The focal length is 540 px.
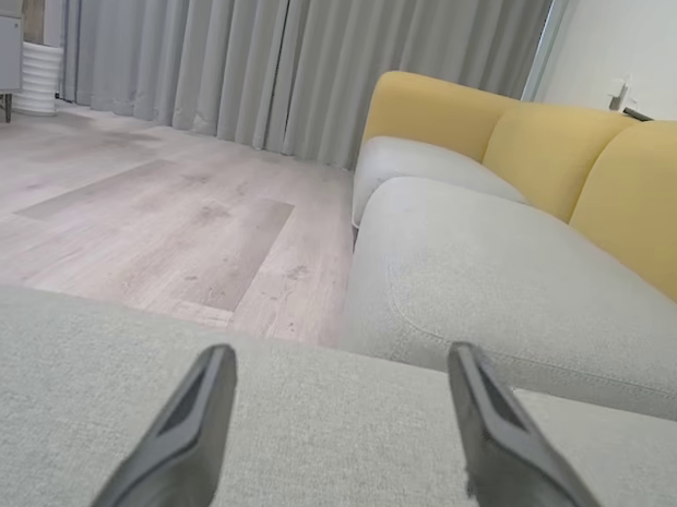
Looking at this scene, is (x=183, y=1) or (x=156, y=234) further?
(x=183, y=1)

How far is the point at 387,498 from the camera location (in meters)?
0.252

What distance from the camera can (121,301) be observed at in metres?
1.187

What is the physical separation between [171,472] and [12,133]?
9.263ft

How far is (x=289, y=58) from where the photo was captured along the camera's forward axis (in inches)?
139.16

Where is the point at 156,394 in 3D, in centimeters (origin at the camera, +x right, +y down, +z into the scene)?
(-10.6, 8.2, 30.3)

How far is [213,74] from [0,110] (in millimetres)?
1263

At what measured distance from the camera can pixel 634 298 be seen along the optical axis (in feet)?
2.647

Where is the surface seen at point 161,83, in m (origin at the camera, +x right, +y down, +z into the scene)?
(-1.151, -1.096, 3.592)

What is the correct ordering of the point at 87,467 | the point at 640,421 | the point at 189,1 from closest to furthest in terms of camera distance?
the point at 87,467, the point at 640,421, the point at 189,1

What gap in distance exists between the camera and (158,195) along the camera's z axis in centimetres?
205.3

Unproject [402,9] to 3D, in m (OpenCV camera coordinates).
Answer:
(0.390, -1.488, 3.443)

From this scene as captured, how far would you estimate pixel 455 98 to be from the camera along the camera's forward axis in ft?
8.960

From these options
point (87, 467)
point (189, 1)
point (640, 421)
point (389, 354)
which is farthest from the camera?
point (189, 1)

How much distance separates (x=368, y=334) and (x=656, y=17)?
205.9 centimetres

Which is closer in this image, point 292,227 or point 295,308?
point 295,308

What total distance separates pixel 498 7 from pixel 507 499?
380.2 cm

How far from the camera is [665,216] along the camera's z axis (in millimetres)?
1152

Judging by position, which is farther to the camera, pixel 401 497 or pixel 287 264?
pixel 287 264

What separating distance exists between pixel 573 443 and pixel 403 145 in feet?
6.939

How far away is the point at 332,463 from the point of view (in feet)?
0.887

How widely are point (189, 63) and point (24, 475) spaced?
366.9cm

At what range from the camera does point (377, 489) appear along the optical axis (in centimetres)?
25.9
